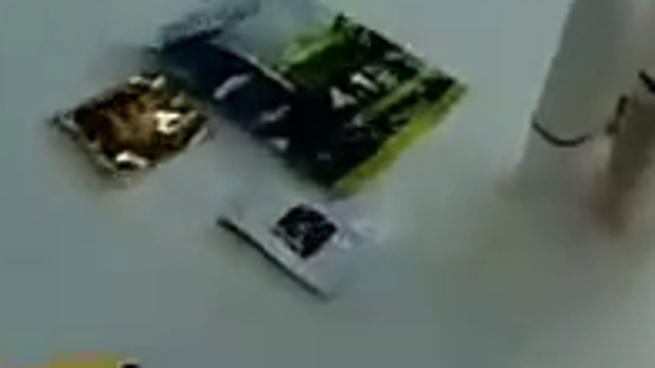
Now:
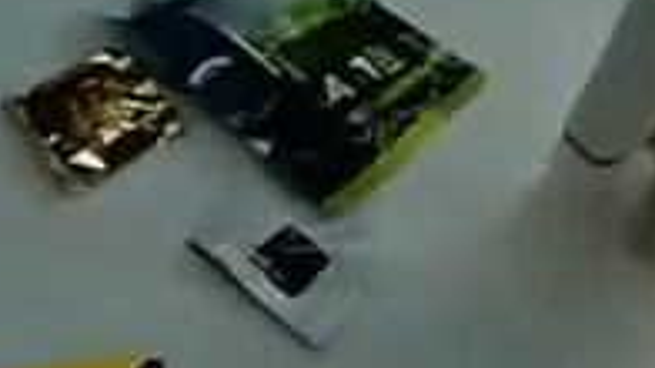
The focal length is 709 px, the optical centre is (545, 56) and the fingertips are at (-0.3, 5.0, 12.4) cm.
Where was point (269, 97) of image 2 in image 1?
[283, 105]
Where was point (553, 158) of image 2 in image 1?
[526, 146]
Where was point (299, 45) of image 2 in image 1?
[306, 66]
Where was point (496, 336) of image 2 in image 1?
[480, 287]
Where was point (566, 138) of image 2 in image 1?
[534, 126]
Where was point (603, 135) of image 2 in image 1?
[564, 120]
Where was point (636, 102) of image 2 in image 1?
[591, 92]
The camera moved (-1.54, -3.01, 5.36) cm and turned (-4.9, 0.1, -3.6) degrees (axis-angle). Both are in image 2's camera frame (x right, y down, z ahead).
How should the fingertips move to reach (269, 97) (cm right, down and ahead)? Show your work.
In image 1: (283, 105)
Lens distortion: significant, but it mostly cancels in the depth
Corrected for the turn = (283, 105) rotated by (4.9, -0.1, 3.6) degrees = (281, 28)
Parallax in y = 28 - 97 = -69 px
Pixels from centre = 28 - 56 = -28 px
Depth = (focal length · move down - pixels from centre · move ahead) / parallax = (709 · (-3.01) - (-28) · 5.36) / (-69) = (-2134.09 - (-150.08)) / (-69) = -1984.01 / (-69) = 28.8 cm
Right of the camera ≈ -11.8 cm
Down from the camera ≈ 1.7 cm
From the fingertips = (right, down, depth) - fingertips = (-11.8, 1.7, 28.8) - (-0.3, 5.0, 12.4) = (-11.5, -3.3, 16.4) cm
Would closing now pinch that exact spot? no
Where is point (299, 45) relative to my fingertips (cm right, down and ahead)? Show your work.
In image 1: (306, 66)
Lens distortion: small
Corrected for the turn = (306, 66) rotated by (4.9, -0.1, 3.6) degrees = (306, -10)
Parallax in y = -10 - 45 = -55 px
Pixels from centre = -10 - 56 = -66 px
Depth = (focal length · move down - pixels from centre · move ahead) / parallax = (709 · (-3.01) - (-66) · 5.36) / (-55) = (-2134.09 - (-353.76)) / (-55) = -1780.33 / (-55) = 32.4 cm
Right of the camera ≈ -11.8 cm
Down from the camera ≈ -0.5 cm
From the fingertips = (right, down, depth) - fingertips = (-11.8, -0.5, 32.4) - (-0.3, 5.0, 12.4) = (-11.5, -5.5, 20.0) cm
Would closing now pinch that exact spot? no
